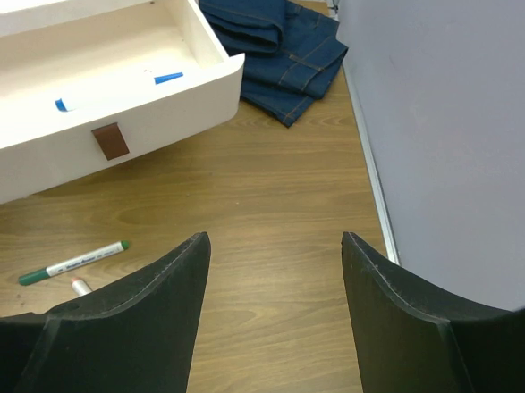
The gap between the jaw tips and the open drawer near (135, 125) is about 21 centimeters.
